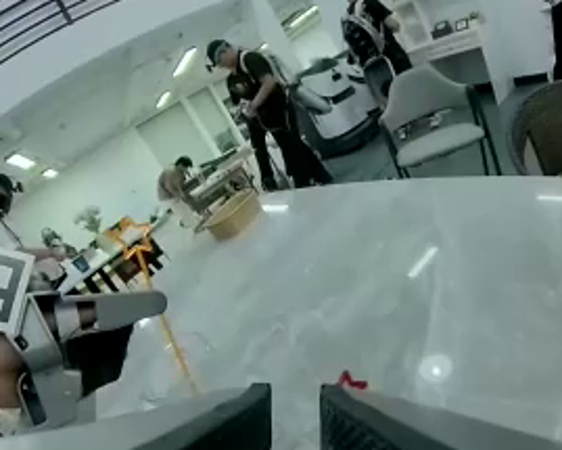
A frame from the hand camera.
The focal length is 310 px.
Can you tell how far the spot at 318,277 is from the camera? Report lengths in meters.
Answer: 0.46 meters.
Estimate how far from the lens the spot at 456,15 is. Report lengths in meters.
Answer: 2.71 meters.
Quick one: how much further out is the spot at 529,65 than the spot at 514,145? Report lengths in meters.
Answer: 1.71 meters.
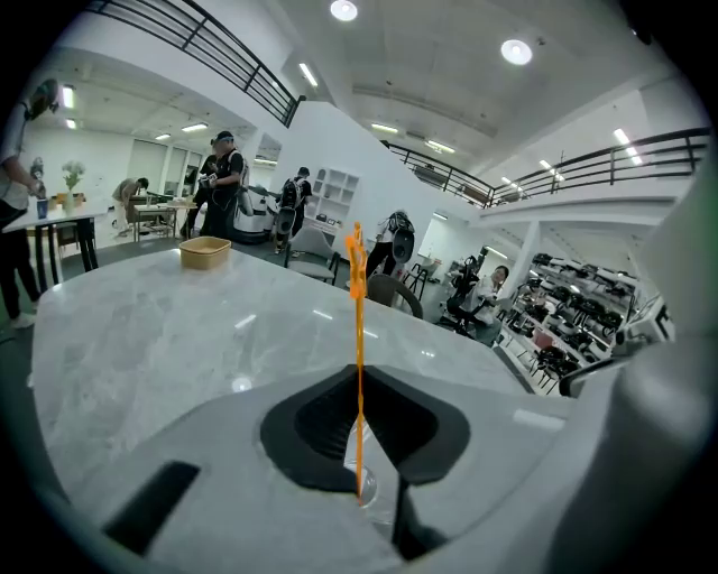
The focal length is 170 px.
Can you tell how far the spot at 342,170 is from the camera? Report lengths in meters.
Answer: 3.25 meters.
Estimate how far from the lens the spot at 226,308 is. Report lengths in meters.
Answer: 0.29 meters.
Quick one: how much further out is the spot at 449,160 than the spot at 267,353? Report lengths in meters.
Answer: 5.34 meters.
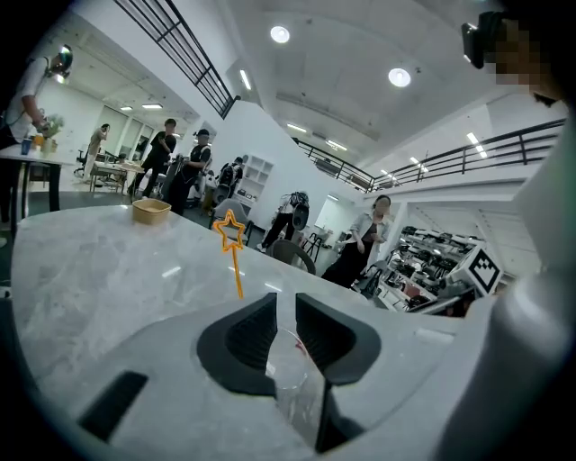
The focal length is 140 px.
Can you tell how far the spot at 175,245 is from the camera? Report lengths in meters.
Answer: 0.35 meters.
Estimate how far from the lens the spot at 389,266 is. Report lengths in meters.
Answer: 2.77 meters.
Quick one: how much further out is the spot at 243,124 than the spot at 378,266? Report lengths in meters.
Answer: 0.91 meters.
